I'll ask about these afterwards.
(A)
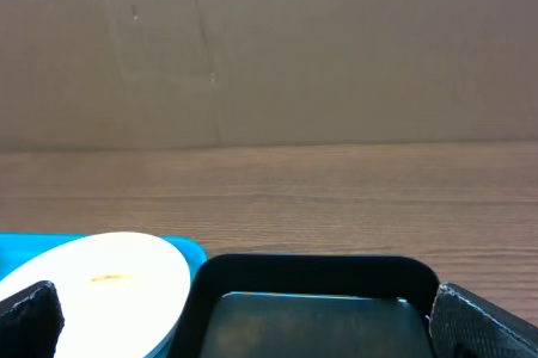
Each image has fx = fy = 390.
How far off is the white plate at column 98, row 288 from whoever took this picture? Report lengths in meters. 0.368 m.
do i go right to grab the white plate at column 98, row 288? No.
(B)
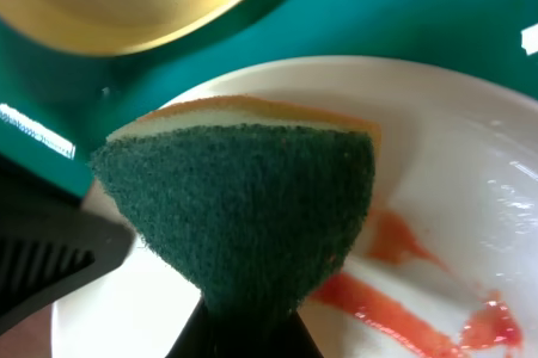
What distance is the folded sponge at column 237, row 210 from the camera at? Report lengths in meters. 0.064 m.
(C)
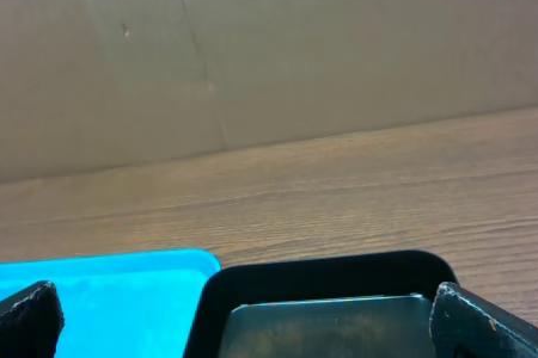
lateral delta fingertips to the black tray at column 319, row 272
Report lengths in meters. Right 0.060 m.
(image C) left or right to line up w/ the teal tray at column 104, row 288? Left.
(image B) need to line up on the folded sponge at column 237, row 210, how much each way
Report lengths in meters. Left 0.001 m, then up 0.037 m.
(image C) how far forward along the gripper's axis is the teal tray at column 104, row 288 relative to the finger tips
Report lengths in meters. 0.239 m.
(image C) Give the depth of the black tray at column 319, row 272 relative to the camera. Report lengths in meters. 0.314 m.
